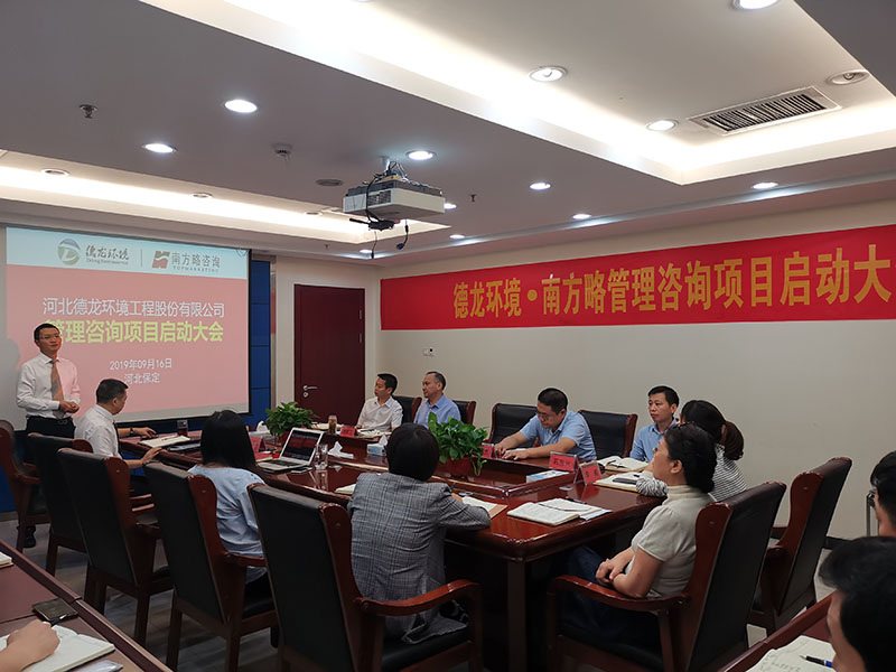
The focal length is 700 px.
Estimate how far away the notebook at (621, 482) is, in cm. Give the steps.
Endpoints: (595, 483), (636, 487)
Physical size ≈ 23.4 cm
Apparent size = sqrt((636 - 595)^2 + (487 - 483)^2) = 41 px
Distance = focal length * physical size / apparent size = 700 * 23.4 / 41 = 399.5 cm
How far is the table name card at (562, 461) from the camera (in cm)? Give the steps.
Endpoints: (549, 460), (577, 464)
Physical size ≈ 18.4 cm
Apparent size = sqrt((577 - 549)^2 + (464 - 460)^2) = 28 px
Distance = focal length * physical size / apparent size = 700 * 18.4 / 28 = 460.0 cm
